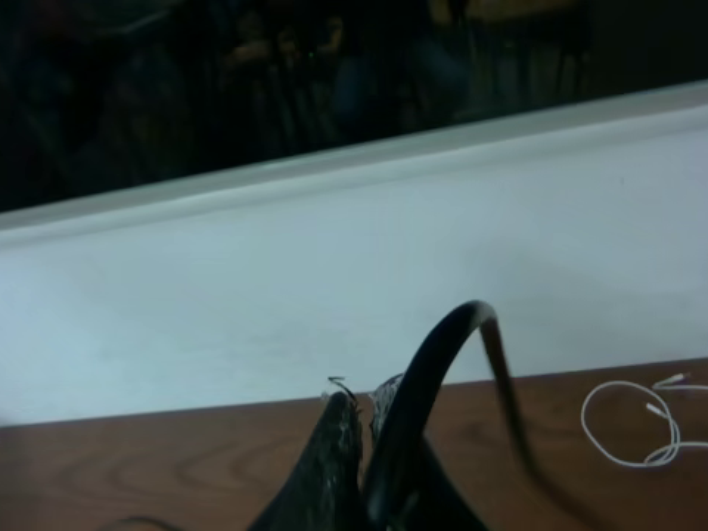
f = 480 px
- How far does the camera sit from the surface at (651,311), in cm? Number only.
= 61.1
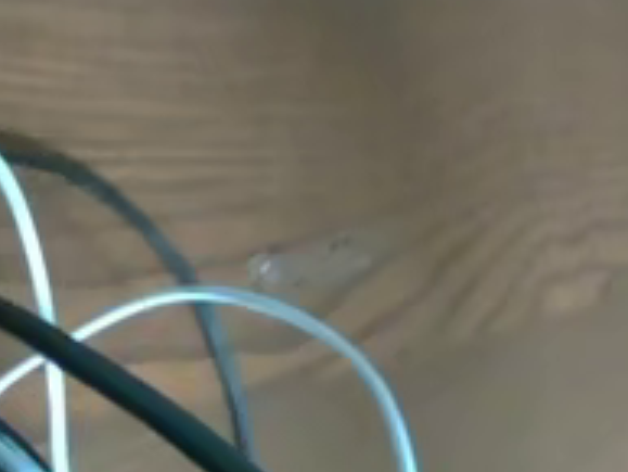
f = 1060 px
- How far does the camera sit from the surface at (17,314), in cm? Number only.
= 26.8
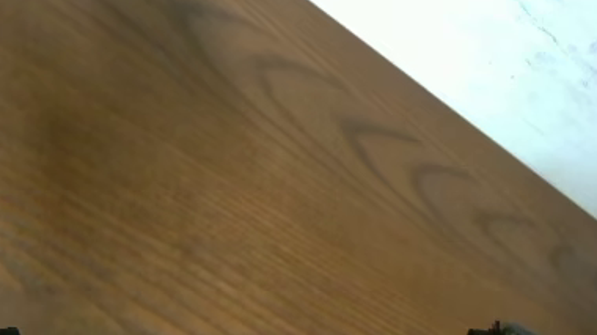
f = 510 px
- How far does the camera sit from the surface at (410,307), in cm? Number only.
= 50.1
